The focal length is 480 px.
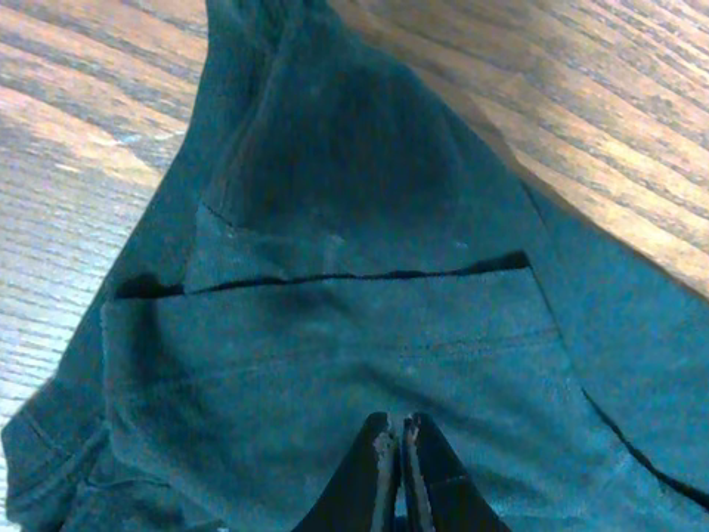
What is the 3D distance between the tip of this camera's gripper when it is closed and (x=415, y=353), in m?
0.06

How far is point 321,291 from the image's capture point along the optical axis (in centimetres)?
15.1

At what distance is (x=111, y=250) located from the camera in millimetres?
148

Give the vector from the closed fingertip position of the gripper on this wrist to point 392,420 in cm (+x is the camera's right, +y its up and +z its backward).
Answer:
(0.4, -1.7, -6.4)

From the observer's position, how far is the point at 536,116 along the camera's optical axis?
6.06 inches

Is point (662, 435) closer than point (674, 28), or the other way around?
point (674, 28)

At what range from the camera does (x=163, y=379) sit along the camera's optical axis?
0.15 metres

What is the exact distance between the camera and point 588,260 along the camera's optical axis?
16.2 centimetres

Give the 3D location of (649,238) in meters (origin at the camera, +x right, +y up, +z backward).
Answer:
(0.108, 0.010, -0.165)

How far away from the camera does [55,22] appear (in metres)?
0.14

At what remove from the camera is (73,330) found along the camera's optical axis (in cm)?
15.1

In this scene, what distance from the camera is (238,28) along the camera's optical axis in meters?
0.14

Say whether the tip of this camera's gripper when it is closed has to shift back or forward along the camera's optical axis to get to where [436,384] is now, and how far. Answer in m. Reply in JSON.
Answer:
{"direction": "forward", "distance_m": 0.064}

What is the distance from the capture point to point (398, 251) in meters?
0.15

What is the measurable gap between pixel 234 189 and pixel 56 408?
85 millimetres

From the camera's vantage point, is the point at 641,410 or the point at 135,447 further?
the point at 641,410

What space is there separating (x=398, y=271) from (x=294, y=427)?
0.06 meters

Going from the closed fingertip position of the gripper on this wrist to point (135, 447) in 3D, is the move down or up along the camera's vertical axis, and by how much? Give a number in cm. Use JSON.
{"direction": "down", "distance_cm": 1.8}

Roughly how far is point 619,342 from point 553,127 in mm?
81

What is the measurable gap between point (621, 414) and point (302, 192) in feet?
0.46

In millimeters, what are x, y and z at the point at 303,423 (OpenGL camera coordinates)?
(-16, -50, -155)

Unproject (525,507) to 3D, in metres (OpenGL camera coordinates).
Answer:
(0.062, -0.088, -0.168)

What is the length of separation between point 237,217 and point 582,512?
0.539 ft

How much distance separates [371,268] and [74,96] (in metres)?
0.10
